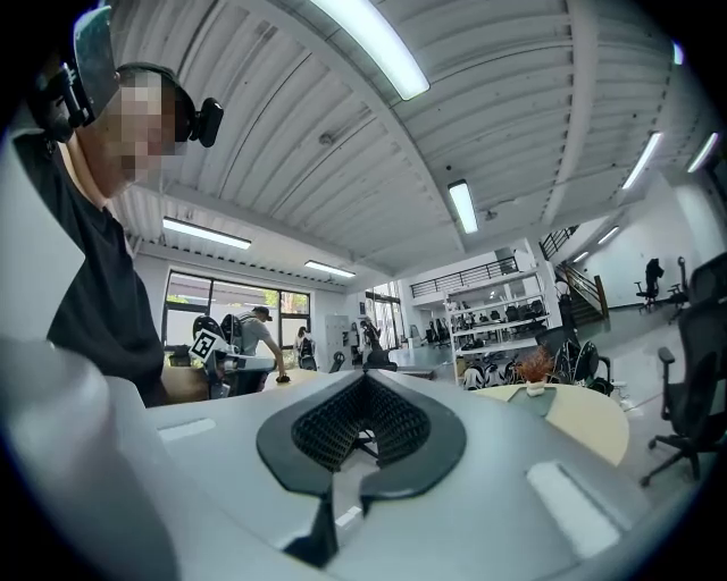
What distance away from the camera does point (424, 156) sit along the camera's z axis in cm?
148.8

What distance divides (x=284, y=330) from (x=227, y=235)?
9.979ft

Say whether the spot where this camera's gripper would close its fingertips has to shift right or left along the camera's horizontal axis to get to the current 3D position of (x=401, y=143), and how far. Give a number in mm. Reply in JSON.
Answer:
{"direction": "right", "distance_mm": 308}

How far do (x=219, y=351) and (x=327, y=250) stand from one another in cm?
281.8

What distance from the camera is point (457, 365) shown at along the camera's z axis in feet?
9.450

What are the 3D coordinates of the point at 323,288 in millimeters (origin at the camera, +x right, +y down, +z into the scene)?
(-1307, 69, 5104)

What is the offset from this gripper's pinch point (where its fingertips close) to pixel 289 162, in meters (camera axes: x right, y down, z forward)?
(-0.764, -1.294, 1.300)

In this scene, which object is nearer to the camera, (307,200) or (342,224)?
(307,200)

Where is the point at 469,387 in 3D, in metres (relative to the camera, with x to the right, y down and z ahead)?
(1.792, 1.753, 2.439)

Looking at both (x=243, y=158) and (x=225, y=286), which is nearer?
(x=243, y=158)

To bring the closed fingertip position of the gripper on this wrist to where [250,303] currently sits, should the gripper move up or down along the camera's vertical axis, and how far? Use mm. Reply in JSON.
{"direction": "down", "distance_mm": 368}

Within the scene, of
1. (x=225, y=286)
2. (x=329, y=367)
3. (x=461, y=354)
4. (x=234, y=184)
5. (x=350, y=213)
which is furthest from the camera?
(x=329, y=367)

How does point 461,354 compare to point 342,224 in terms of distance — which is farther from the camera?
point 461,354

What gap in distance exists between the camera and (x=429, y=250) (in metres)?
3.718

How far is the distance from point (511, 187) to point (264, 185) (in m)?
3.301

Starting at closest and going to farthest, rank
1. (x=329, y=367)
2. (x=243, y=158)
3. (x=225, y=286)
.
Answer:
(x=243, y=158) → (x=225, y=286) → (x=329, y=367)

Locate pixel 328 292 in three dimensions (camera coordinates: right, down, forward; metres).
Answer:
(-1.165, 0.178, 5.262)

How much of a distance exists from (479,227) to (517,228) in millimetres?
1075

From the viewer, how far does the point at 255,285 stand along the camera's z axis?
3843 mm

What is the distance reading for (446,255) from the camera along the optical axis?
152.93 inches

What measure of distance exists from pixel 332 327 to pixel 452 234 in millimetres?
3637

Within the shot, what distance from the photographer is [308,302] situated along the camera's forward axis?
16.351ft

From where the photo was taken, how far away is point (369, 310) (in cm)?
550.9

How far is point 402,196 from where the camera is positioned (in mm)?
2104

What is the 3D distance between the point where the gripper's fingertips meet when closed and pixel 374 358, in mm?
2046

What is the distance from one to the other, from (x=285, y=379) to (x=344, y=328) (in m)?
3.133

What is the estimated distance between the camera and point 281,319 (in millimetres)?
4190
